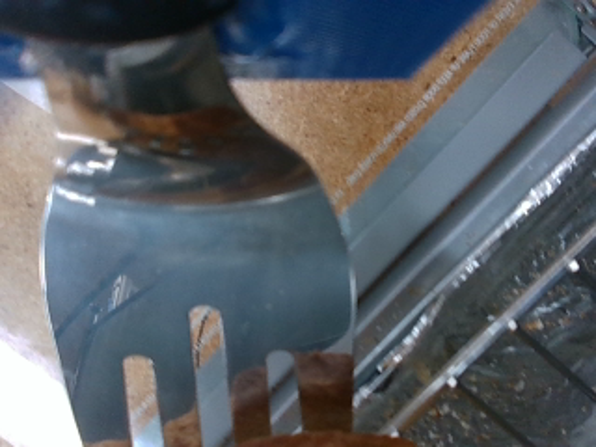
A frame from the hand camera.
In this picture, how far from the camera is the point at (10, 270), in inches? Answer in a sentence.
The camera is 10.0 inches from the point at (10, 270).
The rack at (503, 317) or the point at (392, 110): which one is farther away from the camera? Answer in a sentence.
That would be the point at (392, 110).
What's the 3D distance the rack at (503, 317) to the point at (252, 101), in inches? Tell me briefly.
Approximately 5.9 inches.
How much distance separates the camera from the point at (418, 265), in inches? Answer in a sentence.
The point at (418, 265) sits about 6.8 inches away.
i need the depth for the point at (252, 101)
Report lengths in inches. Tell me briefly.
Looks like 9.4 inches.
Work out how far the point at (522, 308) is from the camera's viewpoint. Report lengths in inches. Tell me briefly.
Estimated at 4.8 inches.
the depth at the point at (451, 209), in inches? Answer in a sentence.
The camera is 6.9 inches from the point at (451, 209).
What's the length of the vector from the point at (451, 209) to the point at (10, 270), in inches? Tell me briefly.
Roughly 7.7 inches in a straight line.
